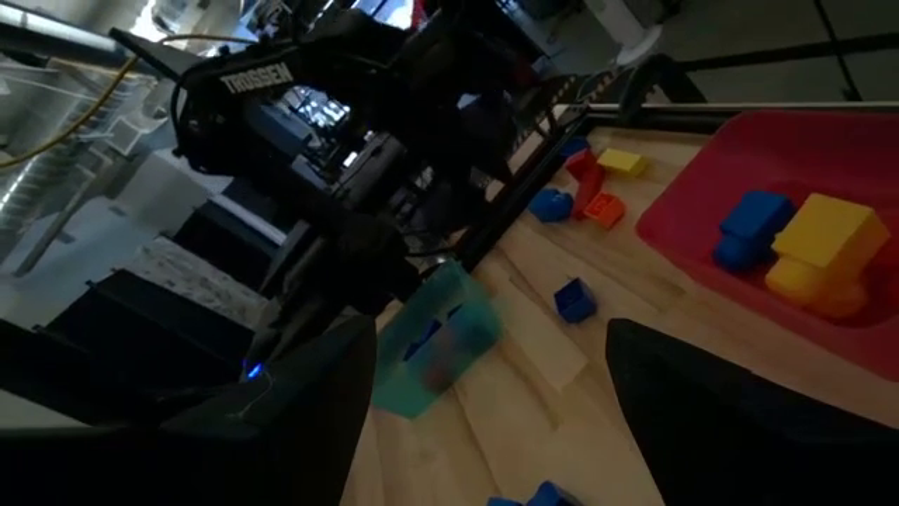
The lateral shift required before the jaws line up with the orange block at pixel column 604, row 210 is 15.1 centimetres right.
Laterally, the small blue block at pixel column 576, row 302 lies away from the gripper tips by 10.6 centimetres right.
Only counting the approach direction, the small blue block at pixel column 576, row 302 is forward of the fingertip plane by 29.2 centimetres.
